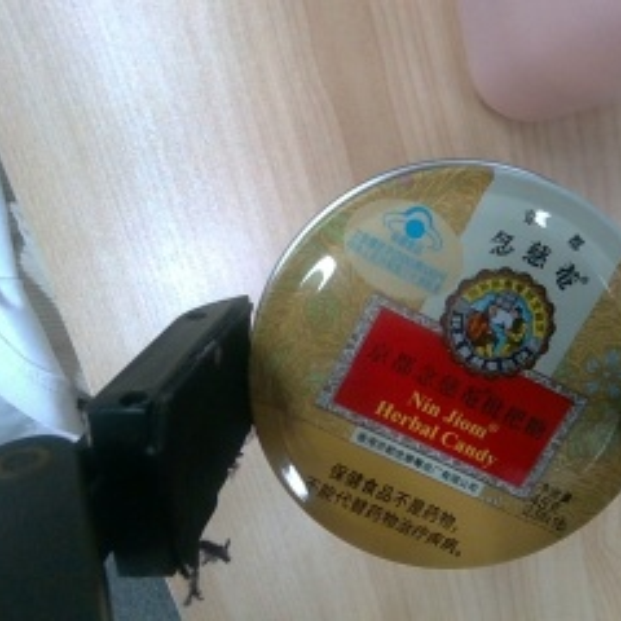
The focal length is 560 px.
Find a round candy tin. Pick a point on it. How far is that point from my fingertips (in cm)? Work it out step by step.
Where the fingertips would meet: at (439, 342), depth ≈ 11.2 cm
Round candy tin: at (461, 345), depth ≈ 8.4 cm
Forward = object depth − fingertip depth = 8.4 − 11.2 = -2.8 cm
Right of the fingertips ≈ 0.1 cm
Down from the fingertips ≈ -0.1 cm
Straight-line distance = √(forward² + right² + down²) = √((-2.8)² + 0.1² + (-0.1)²) = 2.8 cm
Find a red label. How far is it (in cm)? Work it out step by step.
Location: (485, 420)
Opposite edges: (357, 354), (545, 446)
Size in the image = √((545 − 357)² + (446 − 354)²) = 209 px
Actual size ≈ 3.3 cm
Depth = focal length × actual size ÷ size in the image = 560 × 3.3 ÷ 209 = 8.8 cm
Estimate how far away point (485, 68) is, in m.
0.177
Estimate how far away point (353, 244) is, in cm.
8.2
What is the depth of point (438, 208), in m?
0.080
